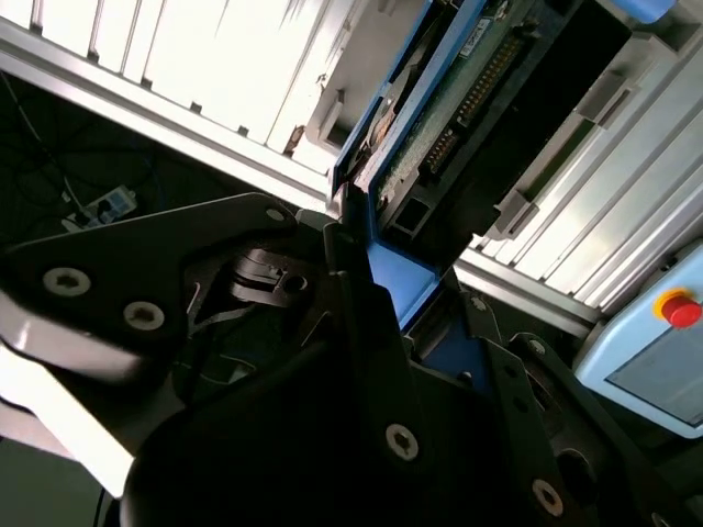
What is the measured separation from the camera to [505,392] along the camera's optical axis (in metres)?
0.088

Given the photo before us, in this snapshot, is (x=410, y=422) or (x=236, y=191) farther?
(x=236, y=191)

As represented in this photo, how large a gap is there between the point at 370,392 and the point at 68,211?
1.459 meters

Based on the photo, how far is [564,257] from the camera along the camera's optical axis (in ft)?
1.383

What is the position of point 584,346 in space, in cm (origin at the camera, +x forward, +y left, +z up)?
(46.0, -25.1, -9.1)

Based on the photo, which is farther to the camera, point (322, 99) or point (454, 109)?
point (322, 99)

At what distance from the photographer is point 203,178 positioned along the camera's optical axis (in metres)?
1.232

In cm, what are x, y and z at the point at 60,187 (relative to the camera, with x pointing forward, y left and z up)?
(122.4, 82.3, 21.1)

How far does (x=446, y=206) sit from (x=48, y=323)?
0.099m

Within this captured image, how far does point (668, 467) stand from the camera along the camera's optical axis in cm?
190.6

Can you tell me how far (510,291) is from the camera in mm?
442

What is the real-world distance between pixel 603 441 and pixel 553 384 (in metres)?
0.018

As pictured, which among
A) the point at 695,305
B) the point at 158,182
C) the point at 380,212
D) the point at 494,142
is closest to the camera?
the point at 494,142

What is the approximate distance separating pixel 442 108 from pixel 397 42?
22.0 centimetres

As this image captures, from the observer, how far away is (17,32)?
309 millimetres

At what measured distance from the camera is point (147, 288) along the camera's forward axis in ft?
0.237

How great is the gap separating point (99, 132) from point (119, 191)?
0.544 ft

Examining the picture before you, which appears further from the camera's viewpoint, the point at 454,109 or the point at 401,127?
the point at 401,127

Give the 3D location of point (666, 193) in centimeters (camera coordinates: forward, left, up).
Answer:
(39.0, -28.7, 6.1)

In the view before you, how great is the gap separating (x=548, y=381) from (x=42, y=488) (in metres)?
1.596

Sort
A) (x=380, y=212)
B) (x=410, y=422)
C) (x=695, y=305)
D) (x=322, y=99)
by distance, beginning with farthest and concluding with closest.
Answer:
(x=695, y=305) > (x=322, y=99) > (x=380, y=212) > (x=410, y=422)

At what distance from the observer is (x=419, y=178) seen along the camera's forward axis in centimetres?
12.4

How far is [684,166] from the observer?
0.377 meters
